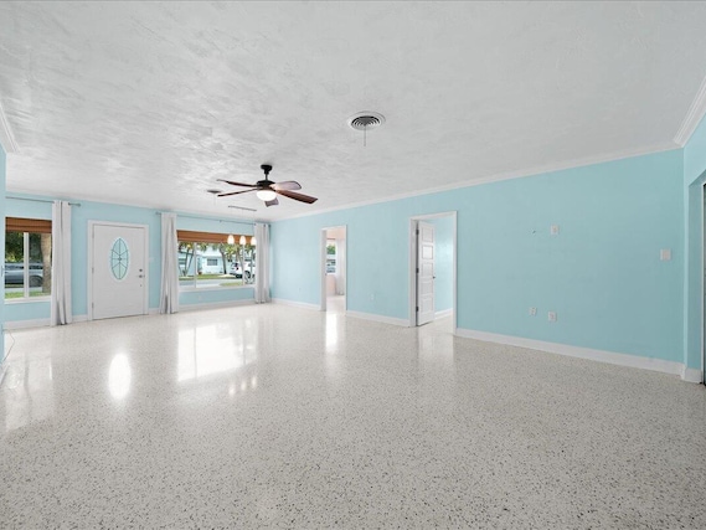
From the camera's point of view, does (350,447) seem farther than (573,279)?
No

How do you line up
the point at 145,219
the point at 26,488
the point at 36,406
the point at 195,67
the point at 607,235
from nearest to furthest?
1. the point at 26,488
2. the point at 195,67
3. the point at 36,406
4. the point at 607,235
5. the point at 145,219

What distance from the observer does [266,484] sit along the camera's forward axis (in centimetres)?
182

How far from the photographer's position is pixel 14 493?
1684mm

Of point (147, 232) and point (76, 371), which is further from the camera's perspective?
point (147, 232)

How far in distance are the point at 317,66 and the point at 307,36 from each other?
0.29m

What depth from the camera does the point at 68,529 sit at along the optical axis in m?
1.47

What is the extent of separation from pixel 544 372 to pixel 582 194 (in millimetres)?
2297

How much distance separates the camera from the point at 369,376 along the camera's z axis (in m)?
3.58

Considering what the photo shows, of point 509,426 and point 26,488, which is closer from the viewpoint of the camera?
point 26,488

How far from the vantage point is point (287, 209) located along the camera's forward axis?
7.93 metres

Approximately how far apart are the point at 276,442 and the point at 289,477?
0.39 meters

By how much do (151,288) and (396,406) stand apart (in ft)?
22.6

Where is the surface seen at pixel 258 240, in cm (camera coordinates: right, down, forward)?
(-265, -69, 929)

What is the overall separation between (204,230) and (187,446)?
7.12 meters

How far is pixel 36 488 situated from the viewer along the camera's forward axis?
5.66 ft

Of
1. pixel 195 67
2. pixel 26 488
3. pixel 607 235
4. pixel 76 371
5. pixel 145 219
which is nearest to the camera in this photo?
pixel 26 488

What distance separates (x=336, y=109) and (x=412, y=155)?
154 centimetres

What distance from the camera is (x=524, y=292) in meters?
4.88

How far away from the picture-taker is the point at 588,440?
7.79 ft

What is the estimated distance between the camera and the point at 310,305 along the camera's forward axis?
8.54 metres

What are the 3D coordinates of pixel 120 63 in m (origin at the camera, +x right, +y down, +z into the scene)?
(-1.56, -1.35, 2.19)

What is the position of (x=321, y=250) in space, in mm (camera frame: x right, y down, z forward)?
(-781, -366, 8253)
